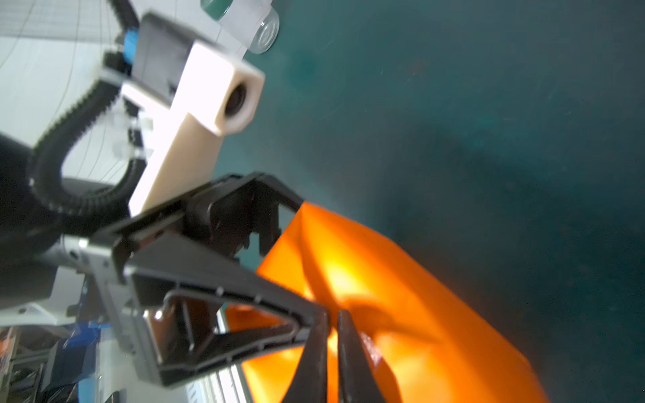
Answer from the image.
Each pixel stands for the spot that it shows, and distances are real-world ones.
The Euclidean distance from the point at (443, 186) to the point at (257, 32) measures 42cm.
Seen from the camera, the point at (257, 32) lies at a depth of 41cm.
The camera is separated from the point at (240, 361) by 11cm.
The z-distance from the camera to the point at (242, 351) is 11cm.
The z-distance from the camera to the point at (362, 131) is 27cm.
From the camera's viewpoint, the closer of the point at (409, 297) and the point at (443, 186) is the point at (409, 297).
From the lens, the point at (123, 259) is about 10cm away.
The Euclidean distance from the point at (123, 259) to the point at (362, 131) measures 24cm.
